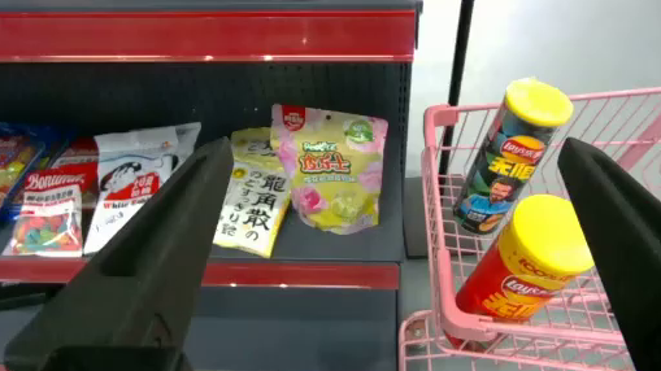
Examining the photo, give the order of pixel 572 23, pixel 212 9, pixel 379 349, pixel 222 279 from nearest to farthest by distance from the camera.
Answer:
pixel 212 9 → pixel 222 279 → pixel 379 349 → pixel 572 23

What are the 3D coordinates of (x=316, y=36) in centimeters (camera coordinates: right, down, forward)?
(-1.1, -12.1, 34.4)

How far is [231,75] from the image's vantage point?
776 millimetres

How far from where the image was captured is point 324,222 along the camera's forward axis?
2.262ft

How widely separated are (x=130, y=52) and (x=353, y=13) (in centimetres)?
19.0

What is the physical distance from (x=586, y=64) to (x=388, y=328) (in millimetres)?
1635

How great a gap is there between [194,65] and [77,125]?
31.7cm

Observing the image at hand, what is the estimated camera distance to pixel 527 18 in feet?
6.818

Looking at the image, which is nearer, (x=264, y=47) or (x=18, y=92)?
(x=264, y=47)

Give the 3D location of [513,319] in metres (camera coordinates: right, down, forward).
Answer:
(0.167, 0.122, 0.380)

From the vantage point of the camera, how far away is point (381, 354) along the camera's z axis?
3.227ft

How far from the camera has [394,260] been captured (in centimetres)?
66.2

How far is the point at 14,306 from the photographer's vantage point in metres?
1.120

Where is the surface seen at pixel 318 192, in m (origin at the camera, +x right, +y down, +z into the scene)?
(-0.016, 0.011, 0.657)

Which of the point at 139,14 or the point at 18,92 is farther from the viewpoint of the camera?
the point at 18,92

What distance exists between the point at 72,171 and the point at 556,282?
2.584ft

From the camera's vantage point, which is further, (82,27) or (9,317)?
(9,317)

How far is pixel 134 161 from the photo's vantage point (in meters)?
0.776

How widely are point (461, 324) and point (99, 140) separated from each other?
2.325 feet

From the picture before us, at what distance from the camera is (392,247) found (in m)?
0.676

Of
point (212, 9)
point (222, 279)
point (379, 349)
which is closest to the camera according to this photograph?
point (212, 9)

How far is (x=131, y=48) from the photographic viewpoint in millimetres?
363

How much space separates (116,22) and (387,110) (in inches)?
20.91
